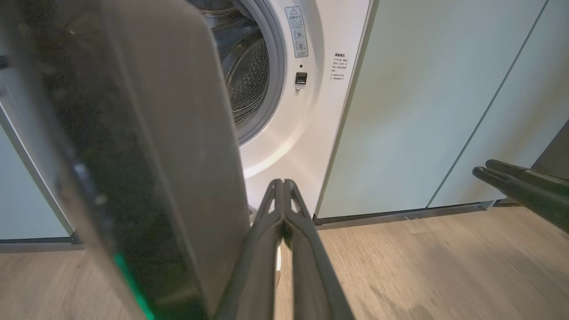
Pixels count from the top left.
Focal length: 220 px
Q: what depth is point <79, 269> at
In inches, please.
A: 21.1 inches
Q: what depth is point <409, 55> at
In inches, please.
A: 16.2 inches
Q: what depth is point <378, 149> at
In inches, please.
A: 21.0 inches
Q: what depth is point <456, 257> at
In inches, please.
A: 27.1 inches
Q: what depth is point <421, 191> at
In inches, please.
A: 26.9 inches
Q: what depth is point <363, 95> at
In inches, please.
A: 17.4 inches
